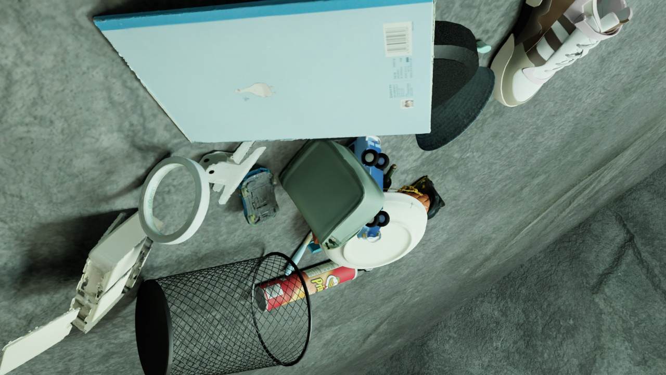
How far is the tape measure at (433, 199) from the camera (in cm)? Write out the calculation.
Edge pixels: (419, 178), (436, 213)
True span parallel to the image plane: about 7.5 cm
Apparent span = sqrt((436 - 419)^2 + (213 - 178)^2) = 39 px
Focal length: about 480 px
Distance = focal length * true span / apparent span = 480 * 7.5 / 39 = 92.3 cm
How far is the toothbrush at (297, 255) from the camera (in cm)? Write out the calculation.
Edge pixels: (312, 232), (285, 275)
True span parallel to the image plane: about 9.2 cm
Apparent span = sqrt((312 - 285)^2 + (275 - 232)^2) = 51 px
Distance = focal length * true span / apparent span = 480 * 9.2 / 51 = 86.6 cm
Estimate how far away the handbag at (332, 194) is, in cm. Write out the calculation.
Edge pixels: (299, 150), (362, 228)
True span parallel to the image plane: about 13.3 cm
Apparent span = sqrt((362 - 299)^2 + (228 - 150)^2) = 100 px
Distance = focal length * true span / apparent span = 480 * 13.3 / 100 = 63.8 cm
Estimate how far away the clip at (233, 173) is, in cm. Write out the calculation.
Edge pixels: (264, 146), (221, 204)
True span parallel to the image plane: about 8.4 cm
Apparent span = sqrt((264 - 221)^2 + (204 - 146)^2) = 72 px
Distance = focal length * true span / apparent span = 480 * 8.4 / 72 = 56.0 cm
